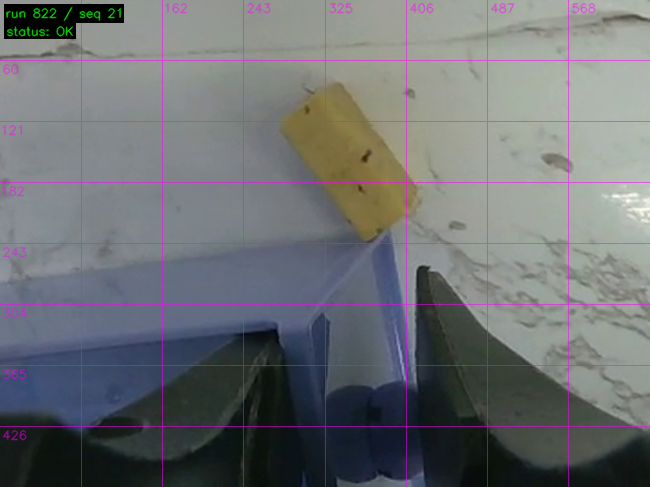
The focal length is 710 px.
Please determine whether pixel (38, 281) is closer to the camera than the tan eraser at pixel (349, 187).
Nope
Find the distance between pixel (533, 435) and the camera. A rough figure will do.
0.07 metres
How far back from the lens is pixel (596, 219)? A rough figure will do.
0.16 metres
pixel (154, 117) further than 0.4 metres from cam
Nope
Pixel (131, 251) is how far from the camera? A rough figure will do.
0.19 metres
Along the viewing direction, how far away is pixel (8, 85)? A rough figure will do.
0.18 metres
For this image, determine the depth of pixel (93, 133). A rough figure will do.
0.18 metres
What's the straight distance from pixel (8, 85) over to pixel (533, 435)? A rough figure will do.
0.17 metres
